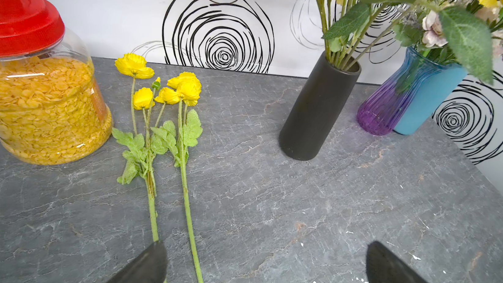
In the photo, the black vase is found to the right of the gripper.
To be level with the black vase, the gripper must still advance 0.272 m.
